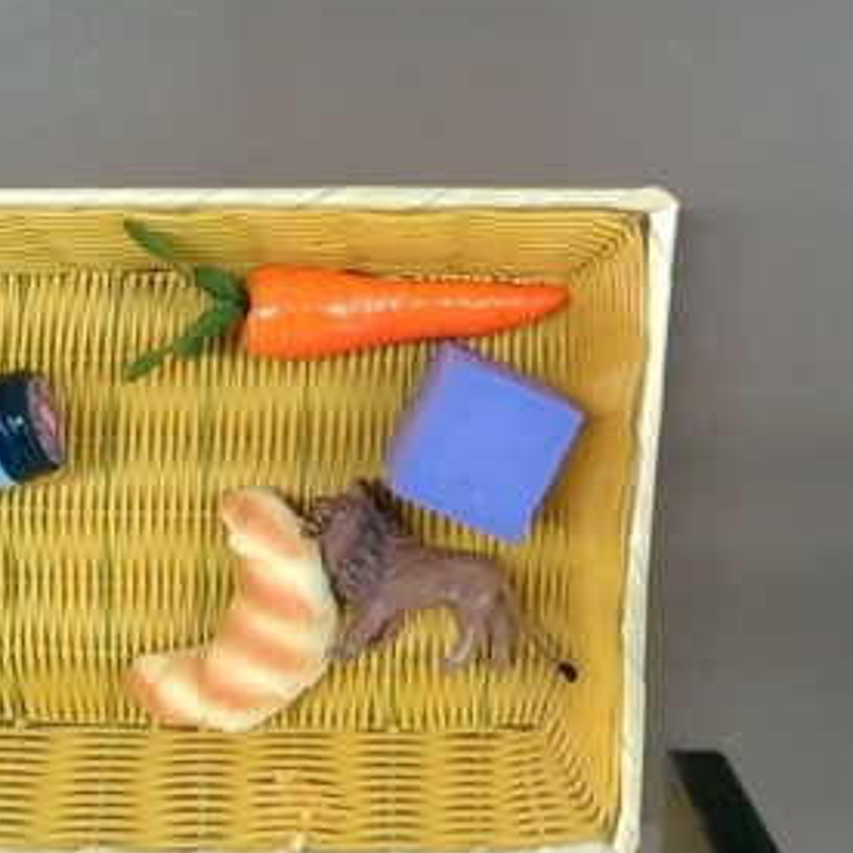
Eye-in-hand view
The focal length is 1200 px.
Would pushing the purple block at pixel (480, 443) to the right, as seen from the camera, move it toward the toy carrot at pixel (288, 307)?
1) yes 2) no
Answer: 2
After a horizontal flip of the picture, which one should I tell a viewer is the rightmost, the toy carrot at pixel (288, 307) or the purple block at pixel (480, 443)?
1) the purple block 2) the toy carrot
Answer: 2
